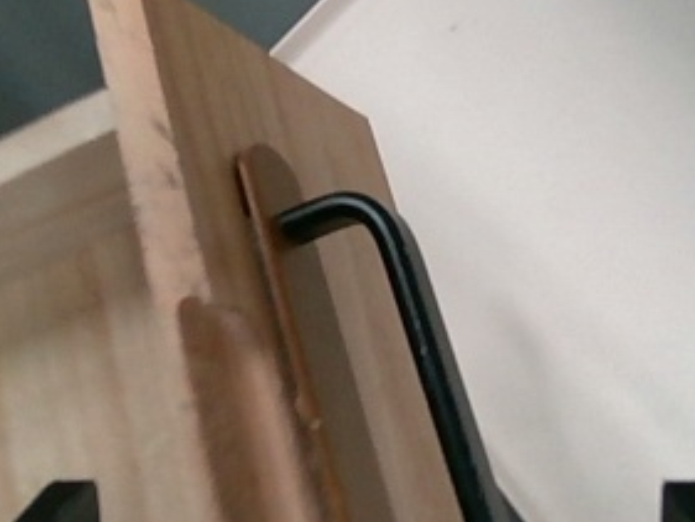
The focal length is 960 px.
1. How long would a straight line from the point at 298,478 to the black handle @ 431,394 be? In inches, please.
1.4
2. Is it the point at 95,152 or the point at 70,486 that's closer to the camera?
point at 70,486
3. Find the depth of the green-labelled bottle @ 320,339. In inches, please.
no green-labelled bottle in this image
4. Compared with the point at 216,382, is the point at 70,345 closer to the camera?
no
